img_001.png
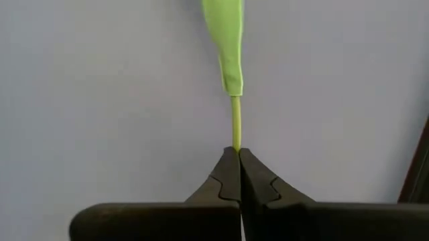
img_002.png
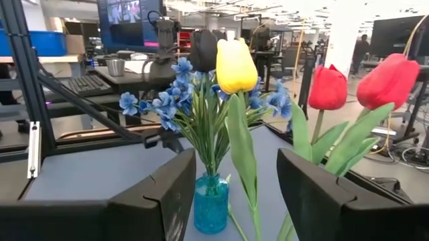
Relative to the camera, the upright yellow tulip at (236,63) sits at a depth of 18.5 cm.
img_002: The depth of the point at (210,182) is 37.2 cm.
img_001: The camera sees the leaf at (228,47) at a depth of 10.0 cm.
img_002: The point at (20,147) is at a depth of 61.0 cm.
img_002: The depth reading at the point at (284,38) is 468.3 cm.
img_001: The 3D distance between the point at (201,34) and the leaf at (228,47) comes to 2.7 cm.
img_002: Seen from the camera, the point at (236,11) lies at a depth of 470.3 cm.
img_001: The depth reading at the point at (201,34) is 11.8 cm.
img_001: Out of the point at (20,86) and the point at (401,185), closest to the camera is the point at (20,86).
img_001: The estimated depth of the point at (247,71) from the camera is 12.2 cm.
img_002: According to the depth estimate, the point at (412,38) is 241.3 cm from the camera.
